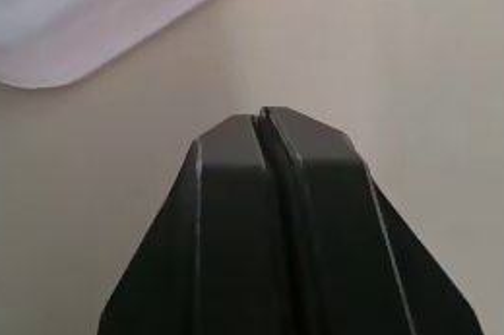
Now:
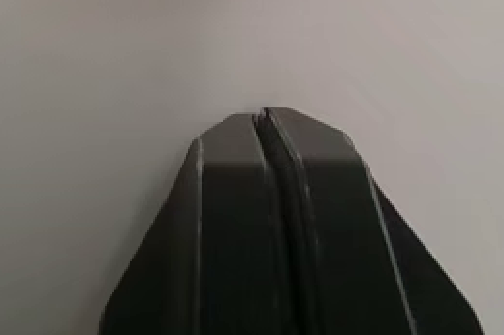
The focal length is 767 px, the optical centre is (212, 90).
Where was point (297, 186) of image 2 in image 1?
on the gripper
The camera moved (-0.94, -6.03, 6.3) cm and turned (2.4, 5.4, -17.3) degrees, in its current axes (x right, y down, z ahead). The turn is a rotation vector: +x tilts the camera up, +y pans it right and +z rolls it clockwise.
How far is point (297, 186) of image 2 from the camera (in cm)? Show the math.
In image 1: it moves with the camera, so can't triangulate
Depth ≈ 6.9 cm
